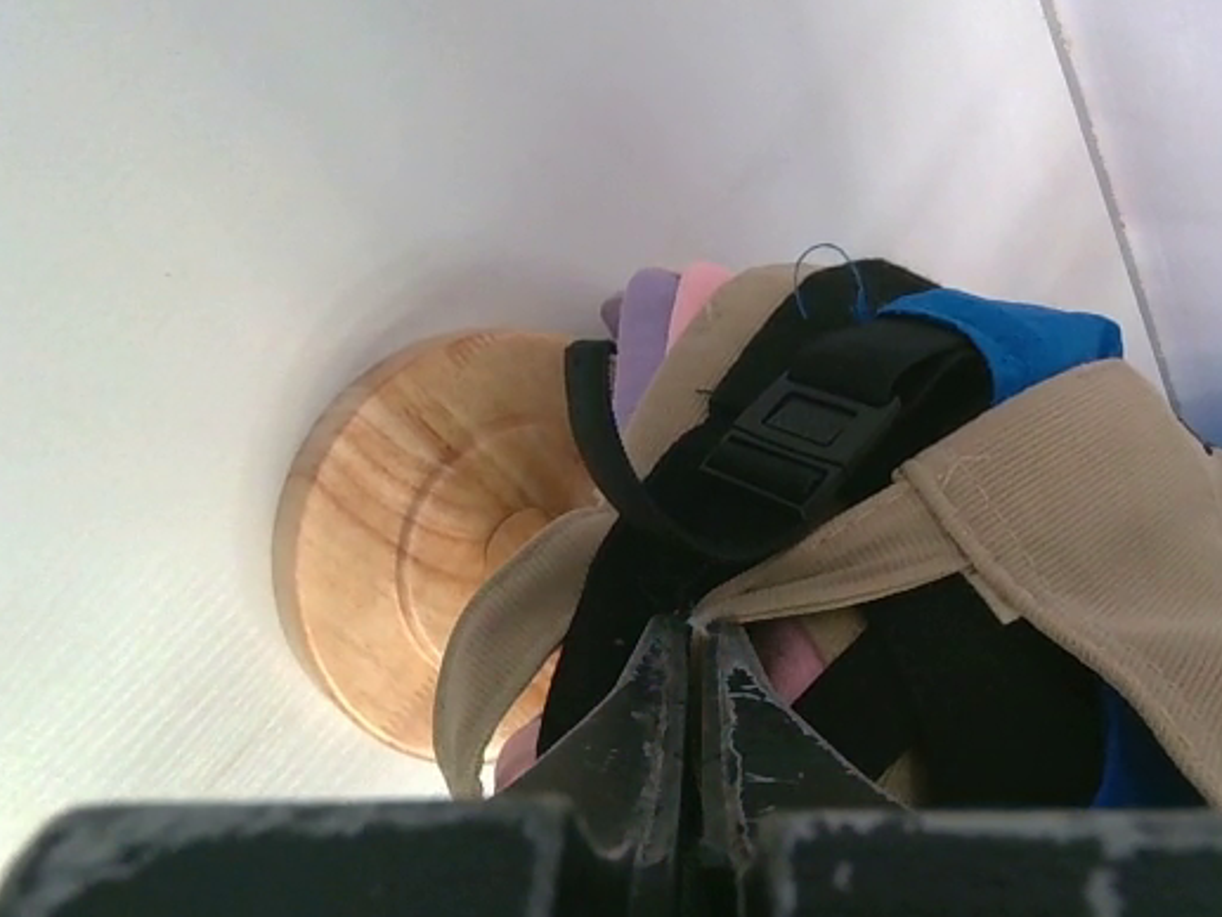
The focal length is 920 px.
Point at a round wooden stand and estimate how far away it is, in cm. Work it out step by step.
Position in the image: (395, 547)
Endpoints: (315, 682), (538, 334)
Apparent size = sqrt((538 - 315)**2 + (682 - 334)**2) = 413 px
Real size ~ 13.4 cm
Depth = focal length * real size / apparent size = 920 * 13.4 / 413 = 29.8 cm
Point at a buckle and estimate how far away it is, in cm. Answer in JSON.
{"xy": [821, 417], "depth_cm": 15.9}
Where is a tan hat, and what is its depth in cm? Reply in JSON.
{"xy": [1178, 594], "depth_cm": 14.9}
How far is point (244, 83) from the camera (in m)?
0.25
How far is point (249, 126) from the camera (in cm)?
25.6
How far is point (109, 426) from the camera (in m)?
0.25
